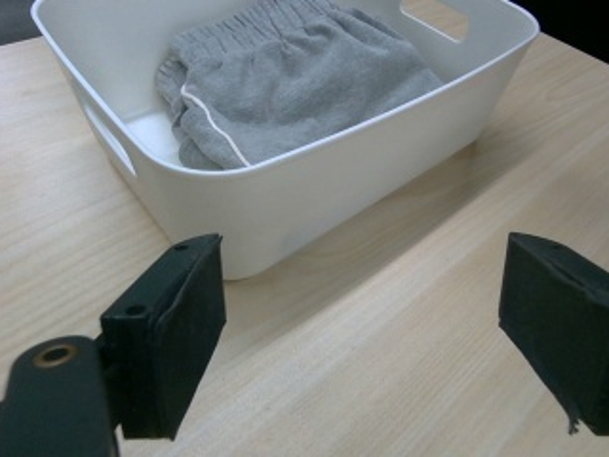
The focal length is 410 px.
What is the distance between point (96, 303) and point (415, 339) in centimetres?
17.5

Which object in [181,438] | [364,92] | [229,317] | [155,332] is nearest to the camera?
[155,332]

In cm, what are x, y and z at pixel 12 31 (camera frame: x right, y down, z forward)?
(-112.3, -76.1, 166.1)

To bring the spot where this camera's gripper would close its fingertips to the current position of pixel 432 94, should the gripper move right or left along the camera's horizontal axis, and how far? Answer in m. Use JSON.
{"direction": "right", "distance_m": 0.048}

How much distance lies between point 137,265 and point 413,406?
17.1 cm

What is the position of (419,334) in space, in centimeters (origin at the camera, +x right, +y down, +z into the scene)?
(6.4, 5.9, 22.6)

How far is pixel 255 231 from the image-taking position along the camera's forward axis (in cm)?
20.1

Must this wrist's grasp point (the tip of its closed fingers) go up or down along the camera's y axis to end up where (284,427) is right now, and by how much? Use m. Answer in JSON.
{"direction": "down", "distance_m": 0.086}

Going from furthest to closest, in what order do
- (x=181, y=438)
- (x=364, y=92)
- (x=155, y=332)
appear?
(x=364, y=92)
(x=181, y=438)
(x=155, y=332)

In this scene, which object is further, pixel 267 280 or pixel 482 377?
pixel 267 280

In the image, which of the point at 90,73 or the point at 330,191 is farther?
the point at 90,73

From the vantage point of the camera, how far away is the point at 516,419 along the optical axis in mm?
199

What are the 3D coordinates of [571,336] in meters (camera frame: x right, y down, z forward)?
(0.049, 0.020, 0.072)

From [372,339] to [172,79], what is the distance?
23.3 cm

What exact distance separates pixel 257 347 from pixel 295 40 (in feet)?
0.723

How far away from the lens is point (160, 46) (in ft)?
1.017

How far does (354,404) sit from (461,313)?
0.083 m

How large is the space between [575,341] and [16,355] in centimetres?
24.0

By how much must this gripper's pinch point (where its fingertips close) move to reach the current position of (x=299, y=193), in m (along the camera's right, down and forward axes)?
(-0.019, -0.024, 0.084)

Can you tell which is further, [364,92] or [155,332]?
[364,92]

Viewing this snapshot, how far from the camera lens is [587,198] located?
0.299 meters

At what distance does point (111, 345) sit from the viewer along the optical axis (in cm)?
6.3

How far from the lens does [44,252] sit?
249 millimetres

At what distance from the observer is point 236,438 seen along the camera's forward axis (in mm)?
190

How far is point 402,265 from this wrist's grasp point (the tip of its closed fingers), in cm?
14.9

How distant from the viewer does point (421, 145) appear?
0.248 meters

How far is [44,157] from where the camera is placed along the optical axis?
29.9cm
